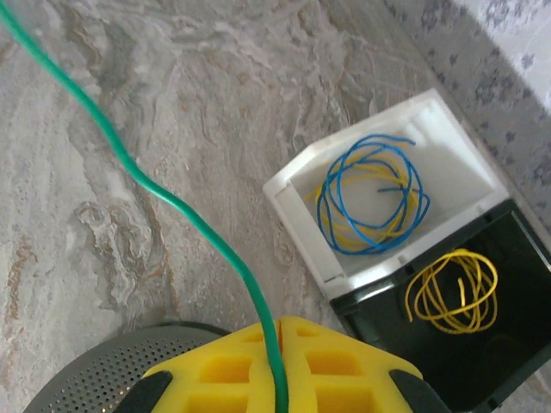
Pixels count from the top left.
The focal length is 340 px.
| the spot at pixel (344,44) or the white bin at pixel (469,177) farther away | spot at pixel (344,44) |
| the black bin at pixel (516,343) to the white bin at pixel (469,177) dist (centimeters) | 15.0 |
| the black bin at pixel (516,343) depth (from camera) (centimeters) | 28.8 |
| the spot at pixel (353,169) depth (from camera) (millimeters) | 356 |
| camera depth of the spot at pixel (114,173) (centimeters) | 33.0 |
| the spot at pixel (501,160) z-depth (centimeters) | 41.7 |
